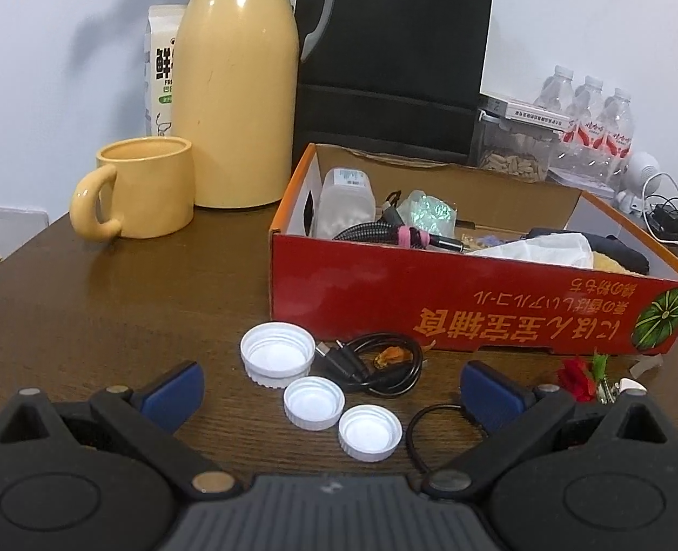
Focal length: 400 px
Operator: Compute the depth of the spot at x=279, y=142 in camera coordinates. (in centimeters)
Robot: 41
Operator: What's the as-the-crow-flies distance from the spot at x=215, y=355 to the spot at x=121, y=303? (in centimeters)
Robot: 9
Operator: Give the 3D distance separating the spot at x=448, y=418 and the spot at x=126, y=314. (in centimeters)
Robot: 21
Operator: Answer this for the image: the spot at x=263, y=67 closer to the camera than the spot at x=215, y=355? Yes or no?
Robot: No.
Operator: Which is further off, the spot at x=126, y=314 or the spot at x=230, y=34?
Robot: spot at x=230, y=34
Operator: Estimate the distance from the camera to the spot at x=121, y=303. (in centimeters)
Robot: 26
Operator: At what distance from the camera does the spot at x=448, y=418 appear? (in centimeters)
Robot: 20
